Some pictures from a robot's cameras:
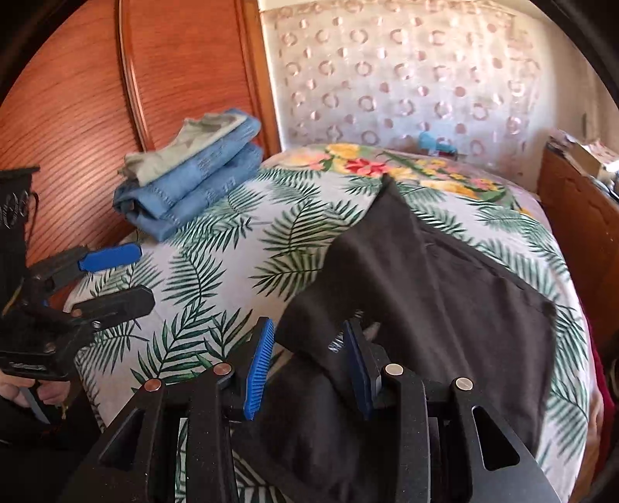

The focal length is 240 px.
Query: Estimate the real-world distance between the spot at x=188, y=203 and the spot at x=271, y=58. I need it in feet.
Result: 7.2 feet
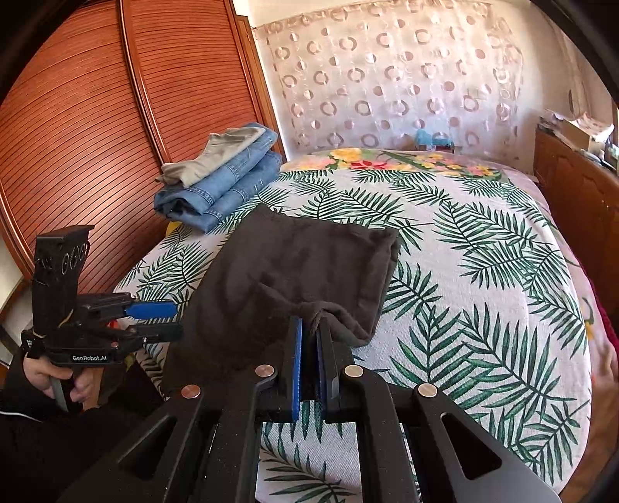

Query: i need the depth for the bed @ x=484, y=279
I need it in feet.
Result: 0.7 feet
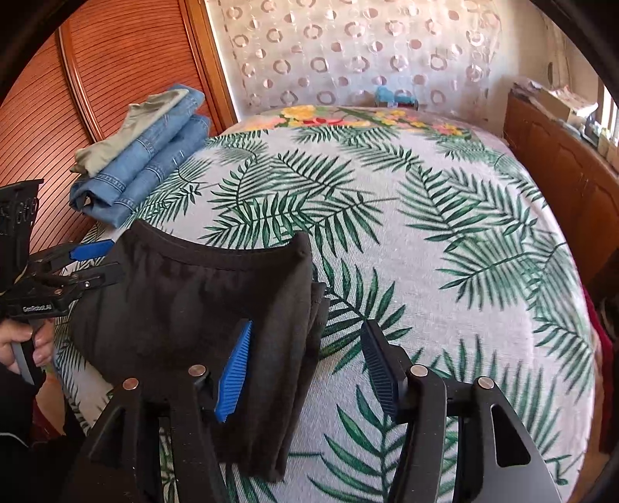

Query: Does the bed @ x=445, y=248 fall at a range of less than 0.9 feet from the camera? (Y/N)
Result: Y
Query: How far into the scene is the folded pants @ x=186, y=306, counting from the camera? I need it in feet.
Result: 0.5 feet
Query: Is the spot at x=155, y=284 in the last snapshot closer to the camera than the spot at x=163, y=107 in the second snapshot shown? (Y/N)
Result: Y
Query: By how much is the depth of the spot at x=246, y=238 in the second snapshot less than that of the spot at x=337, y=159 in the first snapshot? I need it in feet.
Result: 2.6 feet
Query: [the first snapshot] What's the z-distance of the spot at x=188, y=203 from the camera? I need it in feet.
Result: 1.1 feet
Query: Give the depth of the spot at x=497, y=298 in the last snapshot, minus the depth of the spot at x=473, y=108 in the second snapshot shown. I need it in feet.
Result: -3.6 feet
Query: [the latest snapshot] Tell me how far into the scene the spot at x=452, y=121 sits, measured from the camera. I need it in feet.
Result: 3.1 feet
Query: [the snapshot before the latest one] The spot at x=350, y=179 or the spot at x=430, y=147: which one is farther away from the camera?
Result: the spot at x=430, y=147
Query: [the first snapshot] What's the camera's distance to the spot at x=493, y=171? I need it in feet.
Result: 4.6 feet
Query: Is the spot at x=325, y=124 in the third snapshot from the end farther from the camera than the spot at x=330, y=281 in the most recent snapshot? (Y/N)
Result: Y
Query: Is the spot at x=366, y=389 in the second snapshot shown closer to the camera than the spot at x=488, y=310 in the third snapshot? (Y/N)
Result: Y
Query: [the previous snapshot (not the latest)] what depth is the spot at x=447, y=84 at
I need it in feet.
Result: 4.0 feet
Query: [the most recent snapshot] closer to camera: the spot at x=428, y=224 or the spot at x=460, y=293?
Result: the spot at x=460, y=293
